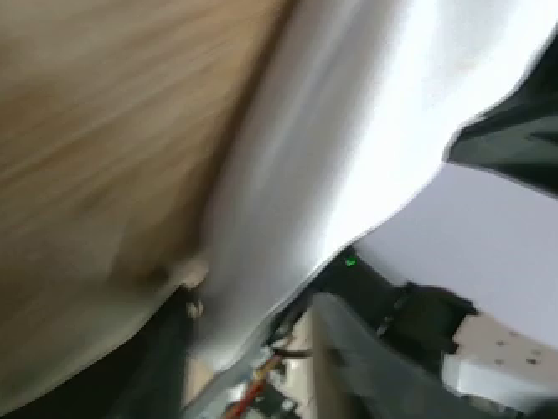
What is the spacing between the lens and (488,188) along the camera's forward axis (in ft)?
2.841

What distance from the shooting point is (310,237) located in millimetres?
111

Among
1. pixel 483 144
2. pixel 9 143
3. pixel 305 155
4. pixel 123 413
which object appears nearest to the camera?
pixel 9 143

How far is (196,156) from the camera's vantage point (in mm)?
97

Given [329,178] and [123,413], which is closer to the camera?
[123,413]

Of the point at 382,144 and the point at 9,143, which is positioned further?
the point at 382,144

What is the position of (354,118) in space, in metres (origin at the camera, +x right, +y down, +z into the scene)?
(0.011, -0.013, 0.095)

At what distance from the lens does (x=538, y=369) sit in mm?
553

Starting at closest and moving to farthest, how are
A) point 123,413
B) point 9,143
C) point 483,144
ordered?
point 9,143 < point 123,413 < point 483,144

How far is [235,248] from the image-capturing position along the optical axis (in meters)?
0.120

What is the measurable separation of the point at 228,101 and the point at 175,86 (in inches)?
0.75

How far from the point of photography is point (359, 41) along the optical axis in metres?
0.088

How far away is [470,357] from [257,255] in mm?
496

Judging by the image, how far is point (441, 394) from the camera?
8.6cm

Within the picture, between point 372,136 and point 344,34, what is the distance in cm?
1.7

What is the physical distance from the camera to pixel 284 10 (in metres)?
0.085

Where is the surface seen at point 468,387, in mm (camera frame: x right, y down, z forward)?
(166, 157, 579)

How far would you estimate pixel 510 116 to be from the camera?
275mm

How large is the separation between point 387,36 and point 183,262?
0.070 meters

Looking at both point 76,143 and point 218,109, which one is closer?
point 76,143

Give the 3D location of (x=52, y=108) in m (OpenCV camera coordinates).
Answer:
(-0.019, -0.008, 0.054)

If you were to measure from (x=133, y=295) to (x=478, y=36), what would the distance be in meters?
0.074
